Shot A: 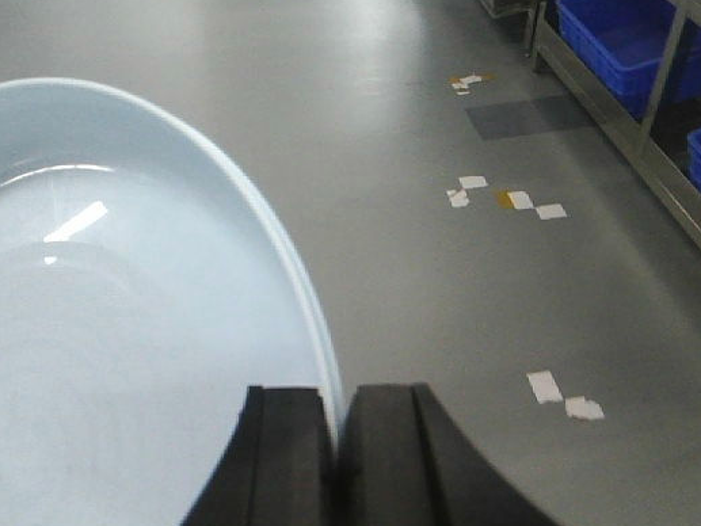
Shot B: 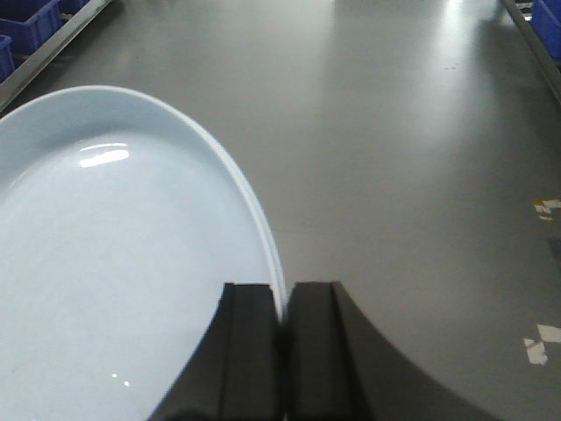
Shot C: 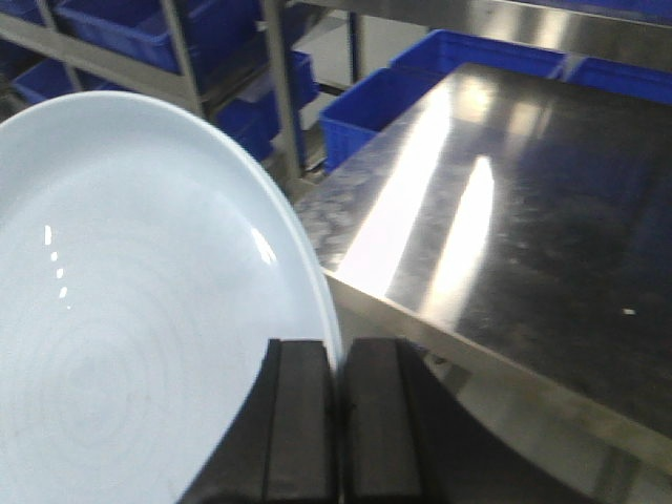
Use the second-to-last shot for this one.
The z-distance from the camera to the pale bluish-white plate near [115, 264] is 16 centimetres.
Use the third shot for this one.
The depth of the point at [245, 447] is 8 centimetres.
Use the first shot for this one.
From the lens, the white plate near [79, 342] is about 17 centimetres away.
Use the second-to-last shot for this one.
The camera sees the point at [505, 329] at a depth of 120 centimetres.
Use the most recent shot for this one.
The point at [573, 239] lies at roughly 52 centimetres from the camera.
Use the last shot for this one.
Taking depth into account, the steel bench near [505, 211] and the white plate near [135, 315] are 45 centimetres apart.
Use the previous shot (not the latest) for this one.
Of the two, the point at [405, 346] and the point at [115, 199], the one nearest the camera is the point at [115, 199].
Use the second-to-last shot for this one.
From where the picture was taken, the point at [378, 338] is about 9 centimetres away.
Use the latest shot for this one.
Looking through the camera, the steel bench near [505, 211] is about 55 centimetres away.
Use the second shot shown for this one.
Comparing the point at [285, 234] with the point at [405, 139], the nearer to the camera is the point at [285, 234].
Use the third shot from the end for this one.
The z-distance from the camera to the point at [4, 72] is 237 centimetres.
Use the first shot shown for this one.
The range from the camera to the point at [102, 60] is 240 centimetres.
